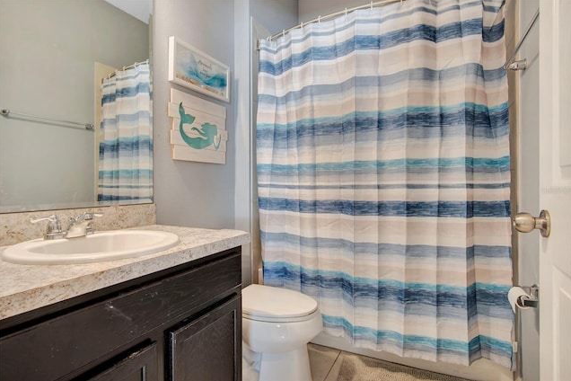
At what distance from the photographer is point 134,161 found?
3.91 ft

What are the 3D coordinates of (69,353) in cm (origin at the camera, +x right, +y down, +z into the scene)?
(-41, 31, 52)

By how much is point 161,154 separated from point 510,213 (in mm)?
1692

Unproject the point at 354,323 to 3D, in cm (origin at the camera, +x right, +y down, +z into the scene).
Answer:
(39, 75, 152)

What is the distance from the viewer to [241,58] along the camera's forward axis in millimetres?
1788

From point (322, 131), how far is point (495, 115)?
0.84m

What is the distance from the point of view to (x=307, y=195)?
1.65 metres

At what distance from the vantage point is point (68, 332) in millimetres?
519

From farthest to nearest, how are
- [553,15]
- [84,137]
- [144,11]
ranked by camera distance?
[144,11]
[84,137]
[553,15]

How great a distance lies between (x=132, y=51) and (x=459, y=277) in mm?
1842

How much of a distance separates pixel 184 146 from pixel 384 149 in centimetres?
106

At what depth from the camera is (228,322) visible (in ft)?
3.00

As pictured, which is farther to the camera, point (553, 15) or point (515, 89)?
point (515, 89)

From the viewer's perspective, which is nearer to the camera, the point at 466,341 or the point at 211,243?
the point at 211,243

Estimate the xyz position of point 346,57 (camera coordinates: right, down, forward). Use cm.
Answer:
(35, -74, 152)

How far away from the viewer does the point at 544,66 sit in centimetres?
63

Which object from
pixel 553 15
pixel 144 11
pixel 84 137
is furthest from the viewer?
pixel 144 11

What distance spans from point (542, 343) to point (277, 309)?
0.93m

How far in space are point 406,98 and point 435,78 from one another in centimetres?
17

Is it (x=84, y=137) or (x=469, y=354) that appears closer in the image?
(x=84, y=137)

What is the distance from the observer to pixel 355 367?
5.30ft

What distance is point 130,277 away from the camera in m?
0.61

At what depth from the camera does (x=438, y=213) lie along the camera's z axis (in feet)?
4.43
